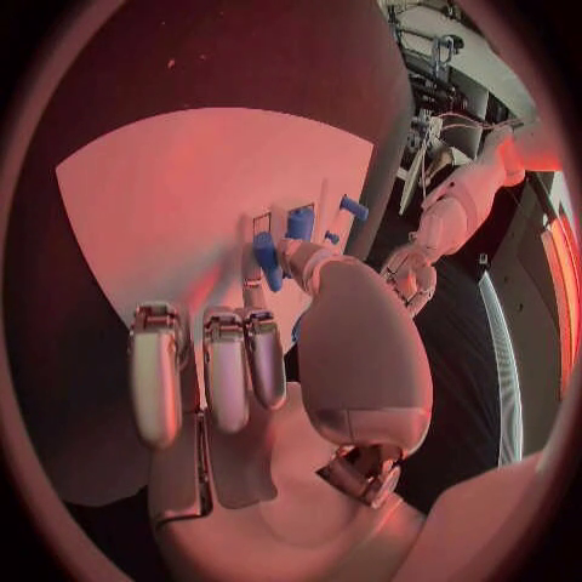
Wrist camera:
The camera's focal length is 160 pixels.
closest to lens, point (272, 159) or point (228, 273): point (272, 159)
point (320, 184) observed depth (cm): 18
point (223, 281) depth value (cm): 14
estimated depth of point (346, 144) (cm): 18
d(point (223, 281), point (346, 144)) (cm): 21
